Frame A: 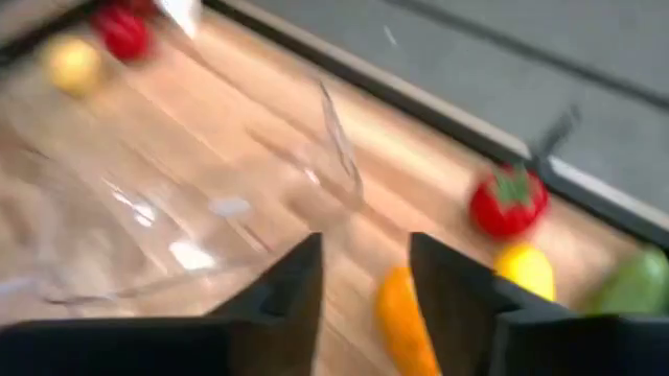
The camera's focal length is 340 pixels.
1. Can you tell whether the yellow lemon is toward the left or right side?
right
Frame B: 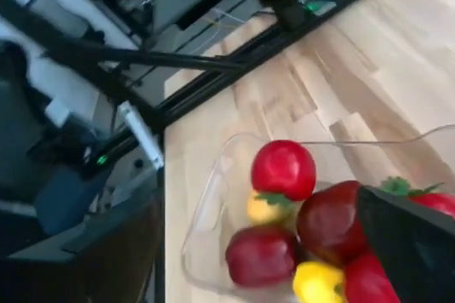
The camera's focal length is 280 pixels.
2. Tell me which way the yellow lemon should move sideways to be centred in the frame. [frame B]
left
